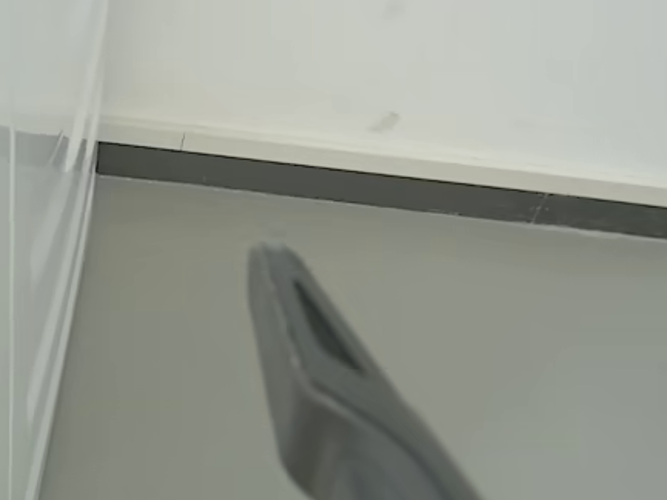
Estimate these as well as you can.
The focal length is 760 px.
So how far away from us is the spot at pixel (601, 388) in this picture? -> 77.5 centimeters
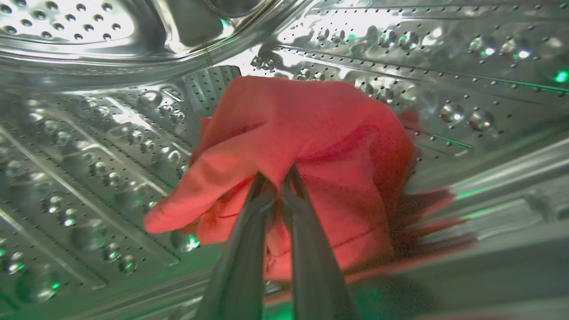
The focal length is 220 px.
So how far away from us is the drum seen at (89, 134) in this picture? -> 21.3 centimeters
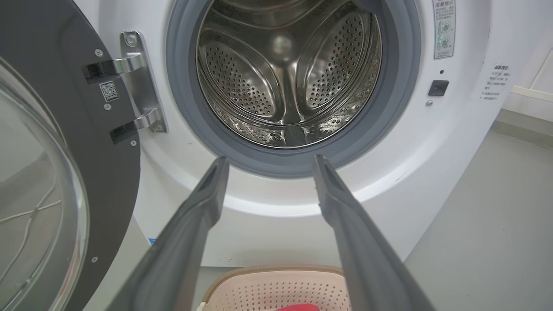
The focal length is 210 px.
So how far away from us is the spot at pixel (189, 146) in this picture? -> 34.9 centimeters
